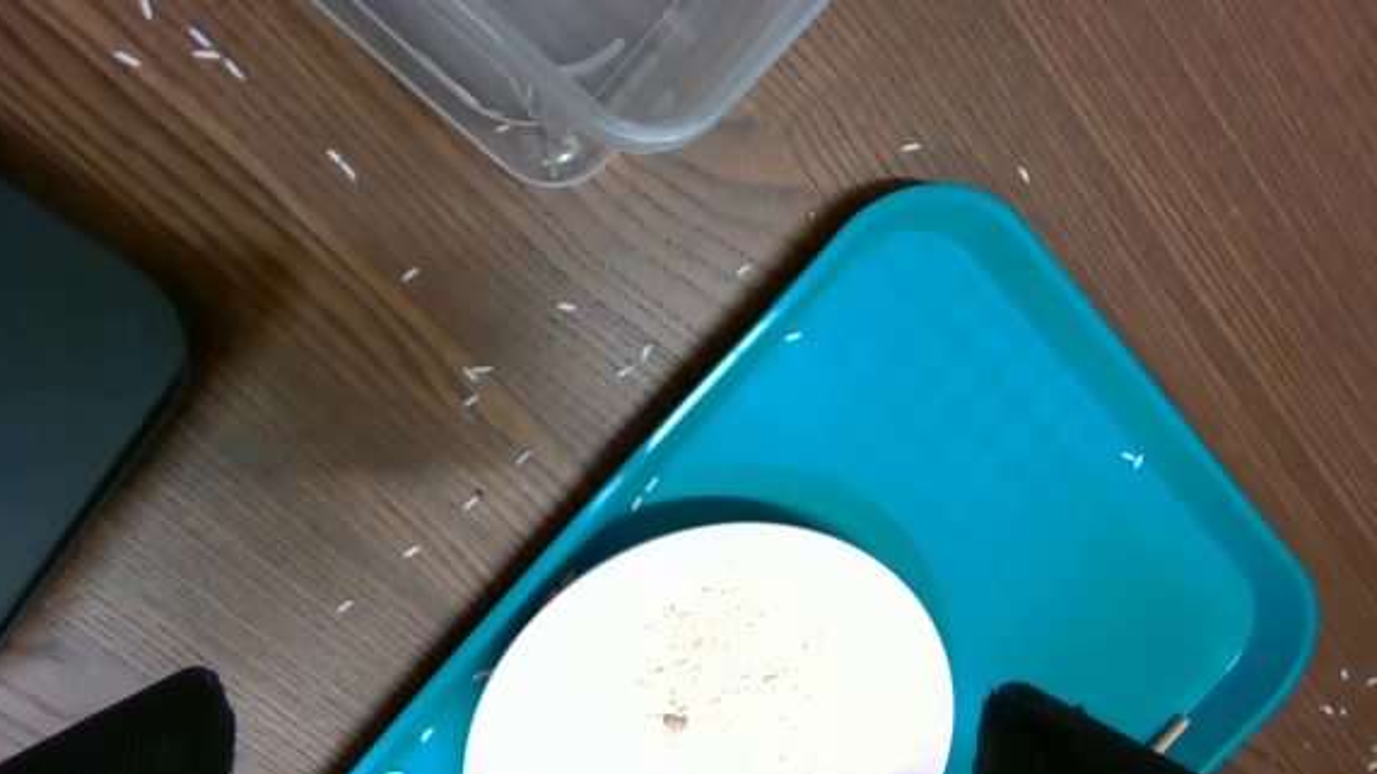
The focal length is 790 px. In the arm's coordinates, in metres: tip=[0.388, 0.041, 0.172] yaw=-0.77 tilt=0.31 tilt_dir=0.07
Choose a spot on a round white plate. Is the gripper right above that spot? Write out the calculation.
Round white plate: at (715, 722)
Going straight down, the gripper lands at: (493, 420)
Gap right in the image ≈ 0.080 m
Gap up in the image ≈ -0.119 m
Image right, in the arm's axes = (cos(yaw), sin(yaw)) = (cos(-0.77), sin(-0.77)) = (0.718, -0.696)
Image up, in the arm's axes = (-sin(yaw), cos(yaw)) = (0.696, 0.718)
Move = gap right * image right + gap up * image up = 0.080 * (0.718, -0.696) + (-0.119) * (0.696, 0.718) = (-0.025, -0.141) m
Target = tip + move = (0.388, 0.041) + (-0.025, -0.141) = (0.363, -0.100) m
Length of the move = sqrt((-0.025)^2 + (-0.141)^2) = 0.143 m
Lined up (within 0.02 m)? 0.143 >= 0.02, so no
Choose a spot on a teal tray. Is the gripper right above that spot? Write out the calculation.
Teal tray: at (929, 418)
Going straight down, the gripper lands at: (493, 420)
Gap right in the image ≈ 0.161 m
Gap up in the image ≈ -0.004 m
Image right, in the arm's axes = (cos(yaw), sin(yaw)) = (cos(-0.77), sin(-0.77)) = (0.718, -0.696)
Image up, in the arm's axes = (-sin(yaw), cos(yaw)) = (0.696, 0.718)
Move = gap right * image right + gap up * image up = 0.161 * (0.718, -0.696) + (-0.004) * (0.696, 0.718) = (0.113, -0.115) m
Target = tip + move = (0.388, 0.041) + (0.113, -0.115) = (0.501, -0.074) m
Length of the move = sqrt(0.113^2 + (-0.115)^2) = 0.161 m
Lined up (within 0.02 m)? 0.161 >= 0.02, so no
